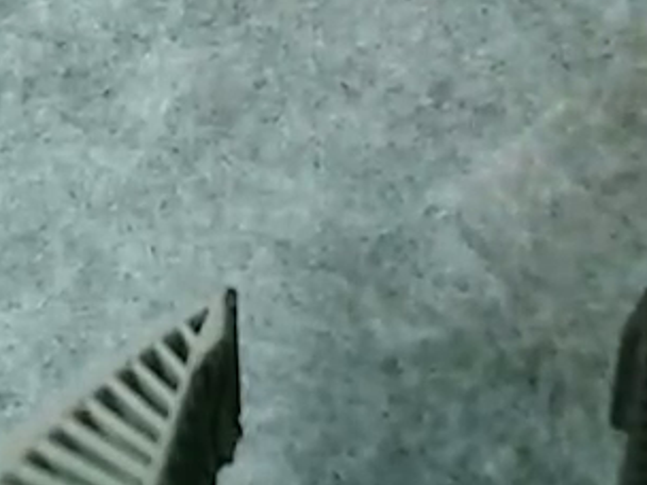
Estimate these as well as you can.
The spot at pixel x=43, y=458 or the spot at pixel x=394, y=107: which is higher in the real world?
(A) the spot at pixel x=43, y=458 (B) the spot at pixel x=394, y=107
A
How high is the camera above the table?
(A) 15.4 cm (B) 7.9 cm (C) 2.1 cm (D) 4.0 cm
A
